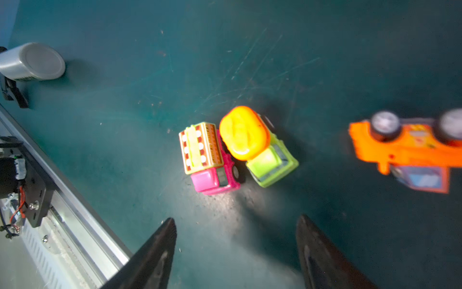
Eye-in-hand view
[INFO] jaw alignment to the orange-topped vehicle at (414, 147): Right: 8.3 cm, up: 4.9 cm.
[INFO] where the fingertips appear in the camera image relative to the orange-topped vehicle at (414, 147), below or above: Below.
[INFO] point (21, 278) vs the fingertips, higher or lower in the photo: Lower.
